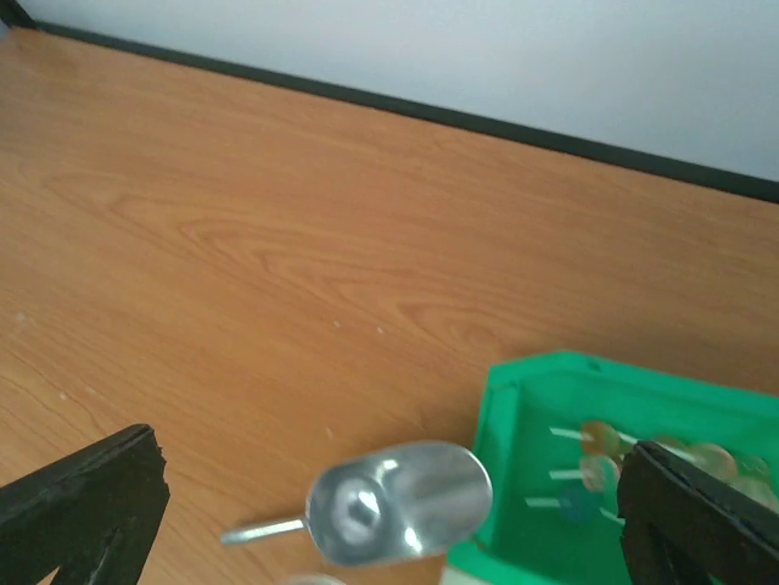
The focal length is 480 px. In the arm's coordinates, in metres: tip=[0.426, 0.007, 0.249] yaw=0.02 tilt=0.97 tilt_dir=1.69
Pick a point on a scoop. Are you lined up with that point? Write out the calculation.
Scoop: at (402, 502)
Where the gripper would land if lowered vertically: (445, 523)
Error right in the image ~ -0.026 m
Error up in the image ~ 0.013 m
Image right, in the arm's axes = (cos(yaw), sin(yaw)) = (cos(0.02), sin(0.02)) = (1.000, 0.020)
Image up, in the arm's axes = (-sin(yaw), cos(yaw)) = (-0.020, 1.000)
Move = error right * image right + error up * image up = -0.026 * (1.000, 0.020) + 0.013 * (-0.020, 1.000) = (-0.026, 0.012) m
Target = tip + move = (0.426, 0.007) + (-0.026, 0.012) = (0.400, 0.019) m
Length of the move = sqrt((-0.026)**2 + 0.012**2) = 0.029 m
Lined up (within 0.02 m)? 0.029 >= 0.02, so no
